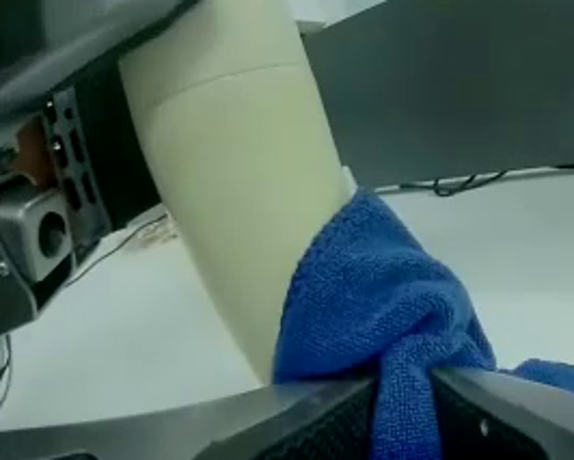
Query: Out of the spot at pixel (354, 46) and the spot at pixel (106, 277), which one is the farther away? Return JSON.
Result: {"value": "spot at pixel (106, 277)"}
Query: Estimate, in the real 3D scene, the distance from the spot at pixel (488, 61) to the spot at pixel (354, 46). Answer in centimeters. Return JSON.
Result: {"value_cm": 17.6}
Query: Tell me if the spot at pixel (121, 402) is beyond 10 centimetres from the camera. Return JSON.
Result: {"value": true}
